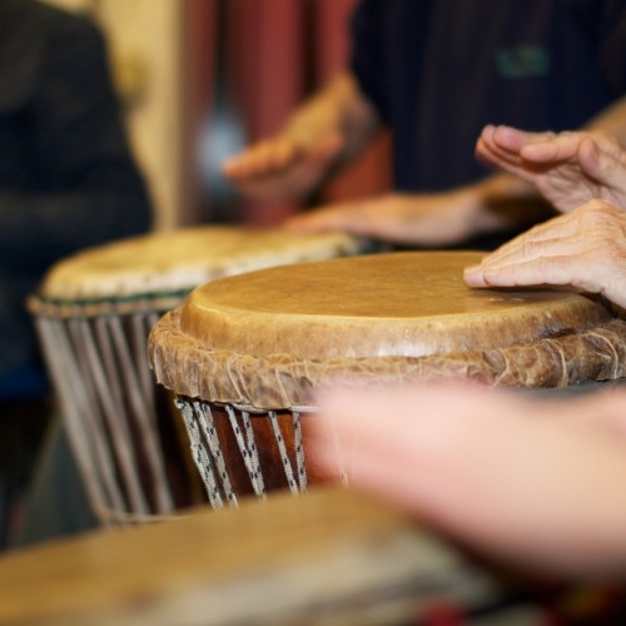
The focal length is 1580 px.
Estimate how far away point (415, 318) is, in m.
1.073
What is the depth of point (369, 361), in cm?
106.3
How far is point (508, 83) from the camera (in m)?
1.654
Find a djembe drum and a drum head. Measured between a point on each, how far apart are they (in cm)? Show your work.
Djembe drum: at (114, 352), depth: about 150.9 cm
Drum head: at (175, 266), depth: about 145.3 cm
Difference in the image plane: about 10.3 cm
Depth difference = 150.9 - 145.3 = 5.6 cm
Total distance = sqrt(difference in the image plane^2 + depth difference^2) = sqrt(10.3^2 + 5.6^2) = 11.7 cm
